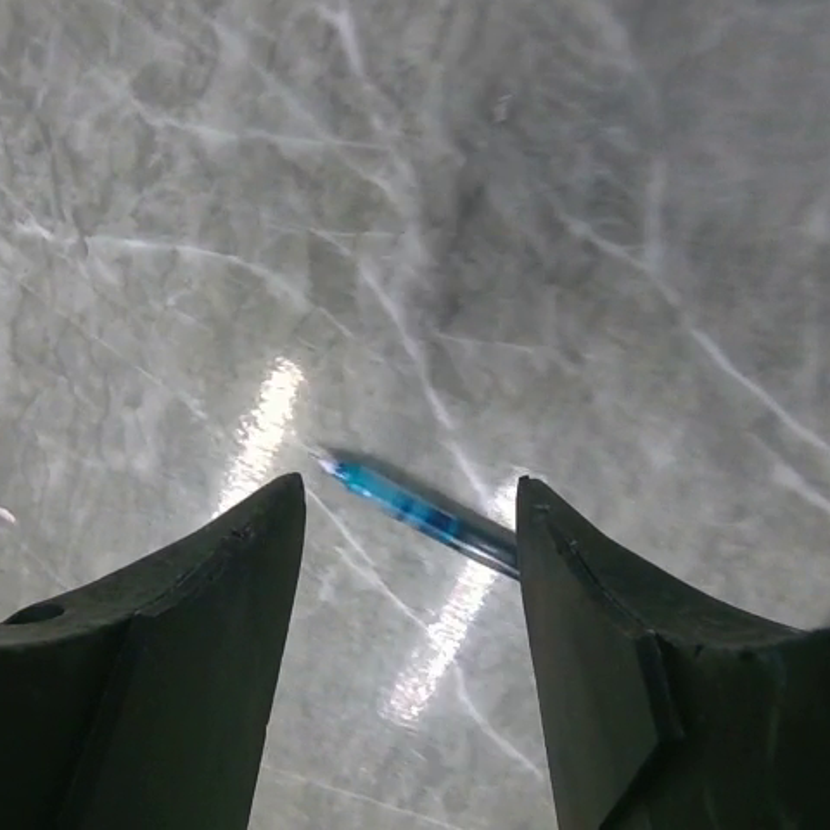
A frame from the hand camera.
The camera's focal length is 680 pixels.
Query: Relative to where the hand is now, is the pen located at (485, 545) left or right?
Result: right
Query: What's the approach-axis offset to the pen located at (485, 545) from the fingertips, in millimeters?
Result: 21 millimeters
